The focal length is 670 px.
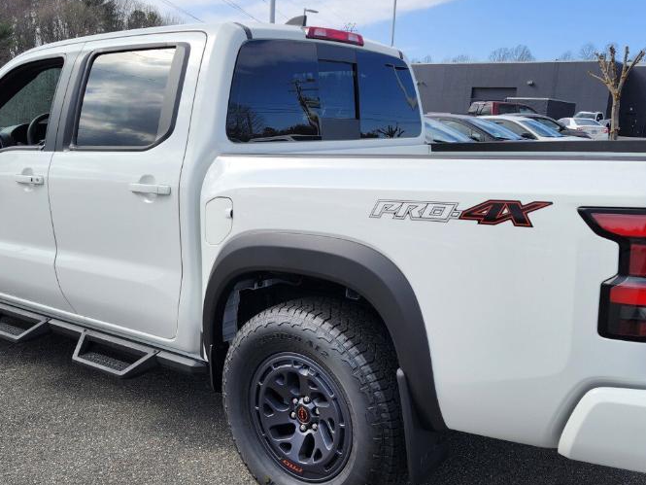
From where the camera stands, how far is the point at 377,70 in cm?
378

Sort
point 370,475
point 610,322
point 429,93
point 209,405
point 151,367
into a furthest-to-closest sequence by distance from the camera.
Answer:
point 429,93
point 209,405
point 151,367
point 370,475
point 610,322

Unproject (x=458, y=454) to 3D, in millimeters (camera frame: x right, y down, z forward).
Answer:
(648, 1017, 3158)

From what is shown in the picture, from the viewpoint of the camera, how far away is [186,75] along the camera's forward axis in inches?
116

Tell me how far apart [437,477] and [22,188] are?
2.56 metres

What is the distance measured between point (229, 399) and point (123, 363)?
786 millimetres

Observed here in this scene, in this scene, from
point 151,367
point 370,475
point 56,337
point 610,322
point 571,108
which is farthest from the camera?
point 571,108

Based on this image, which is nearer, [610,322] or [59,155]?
[610,322]

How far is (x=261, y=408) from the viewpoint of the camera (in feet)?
8.76

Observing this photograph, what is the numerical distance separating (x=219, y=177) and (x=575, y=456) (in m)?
1.67

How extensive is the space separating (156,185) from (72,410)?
1.48 meters

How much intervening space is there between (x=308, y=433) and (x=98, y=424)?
1398 millimetres

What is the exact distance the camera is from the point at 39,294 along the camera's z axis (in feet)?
11.9

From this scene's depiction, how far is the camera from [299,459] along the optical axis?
259cm

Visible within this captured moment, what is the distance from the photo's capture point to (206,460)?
3056 mm

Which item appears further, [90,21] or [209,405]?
[90,21]

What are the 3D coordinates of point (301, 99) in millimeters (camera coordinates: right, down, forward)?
(-103, -680, 3265)

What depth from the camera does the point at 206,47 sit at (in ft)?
9.60

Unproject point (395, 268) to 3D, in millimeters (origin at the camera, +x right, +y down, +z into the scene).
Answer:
(240, 88, 2212)

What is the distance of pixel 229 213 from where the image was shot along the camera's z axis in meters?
2.67

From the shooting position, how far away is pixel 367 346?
92.4 inches

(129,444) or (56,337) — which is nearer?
(129,444)

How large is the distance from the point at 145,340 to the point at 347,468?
4.14ft
